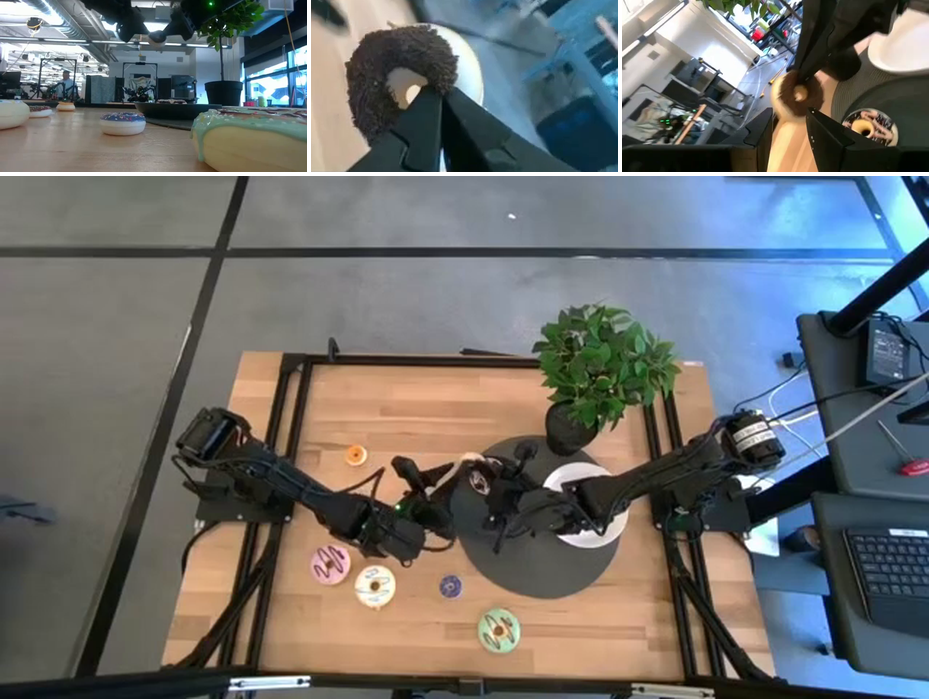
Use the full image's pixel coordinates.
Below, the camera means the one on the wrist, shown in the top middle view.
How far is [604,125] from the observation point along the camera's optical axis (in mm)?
2815

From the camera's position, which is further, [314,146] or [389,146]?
[314,146]

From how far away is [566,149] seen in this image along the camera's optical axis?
2883mm

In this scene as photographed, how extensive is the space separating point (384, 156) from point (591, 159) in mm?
2924

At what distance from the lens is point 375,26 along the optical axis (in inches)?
19.17

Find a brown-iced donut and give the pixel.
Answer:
[402,79]

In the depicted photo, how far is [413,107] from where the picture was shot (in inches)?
3.51

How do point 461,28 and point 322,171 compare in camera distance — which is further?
point 461,28

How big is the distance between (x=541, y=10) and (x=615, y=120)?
4.806ft

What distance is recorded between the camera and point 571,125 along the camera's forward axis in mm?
2914

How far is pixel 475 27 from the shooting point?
328.8 centimetres

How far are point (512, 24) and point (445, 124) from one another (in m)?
3.914

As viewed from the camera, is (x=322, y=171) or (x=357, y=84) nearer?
(x=357, y=84)

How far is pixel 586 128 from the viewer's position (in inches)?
112.78

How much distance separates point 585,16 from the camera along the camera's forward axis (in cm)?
371.1

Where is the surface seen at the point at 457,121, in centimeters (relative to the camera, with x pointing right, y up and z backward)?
(-0.2, -0.8, -8.3)

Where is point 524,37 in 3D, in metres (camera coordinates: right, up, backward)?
(0.620, 0.527, -3.852)

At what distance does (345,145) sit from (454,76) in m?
0.261
